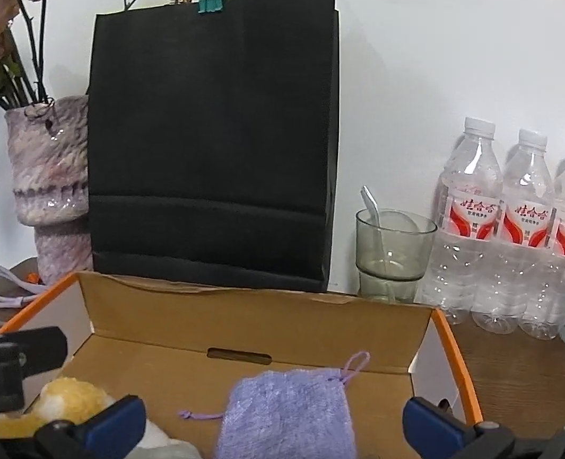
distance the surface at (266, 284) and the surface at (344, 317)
93 mm
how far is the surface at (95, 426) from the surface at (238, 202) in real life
Approximately 287 mm.
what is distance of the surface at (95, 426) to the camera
Around 89 mm.
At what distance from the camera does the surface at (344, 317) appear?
It's roughly 314 mm from the lens.
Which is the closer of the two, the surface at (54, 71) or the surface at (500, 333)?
It's the surface at (500, 333).
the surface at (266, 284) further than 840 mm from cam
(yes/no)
no
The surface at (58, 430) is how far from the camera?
Around 73 mm.
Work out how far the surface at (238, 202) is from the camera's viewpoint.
Somewhere near 365 mm.
